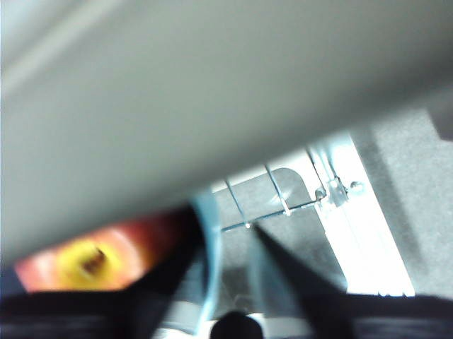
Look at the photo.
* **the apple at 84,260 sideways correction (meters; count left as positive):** 0.043
